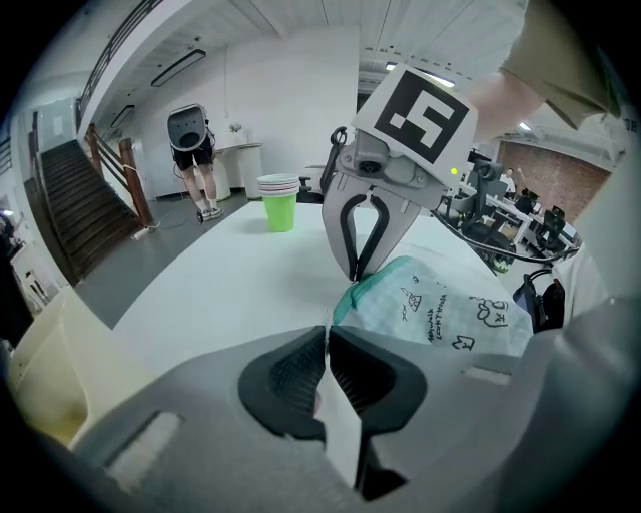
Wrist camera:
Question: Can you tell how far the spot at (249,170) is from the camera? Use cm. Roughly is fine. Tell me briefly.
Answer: Depth: 178 centimeters.

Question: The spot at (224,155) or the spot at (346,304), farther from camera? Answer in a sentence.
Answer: My answer is the spot at (224,155).

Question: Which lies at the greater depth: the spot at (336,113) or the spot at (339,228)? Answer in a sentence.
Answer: The spot at (336,113) is more distant.

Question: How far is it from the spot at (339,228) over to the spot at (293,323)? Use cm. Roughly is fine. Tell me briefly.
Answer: approx 11 centimeters

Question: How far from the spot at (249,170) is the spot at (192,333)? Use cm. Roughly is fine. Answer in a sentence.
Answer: They're about 220 centimeters apart.

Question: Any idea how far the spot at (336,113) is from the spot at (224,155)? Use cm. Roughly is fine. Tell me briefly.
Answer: Somewhere around 174 centimeters.

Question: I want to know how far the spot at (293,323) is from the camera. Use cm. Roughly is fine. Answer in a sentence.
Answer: It's about 14 centimeters away.

